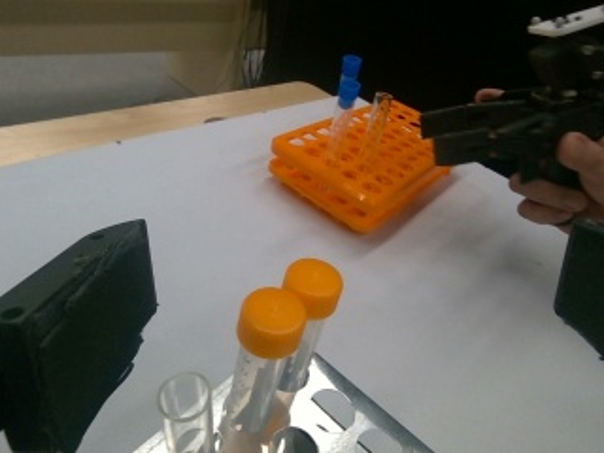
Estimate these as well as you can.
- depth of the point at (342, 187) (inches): 13.8
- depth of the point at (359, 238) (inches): 14.8
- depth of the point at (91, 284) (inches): 2.7
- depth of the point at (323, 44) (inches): 56.6
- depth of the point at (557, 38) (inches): 11.3
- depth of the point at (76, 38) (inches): 54.1
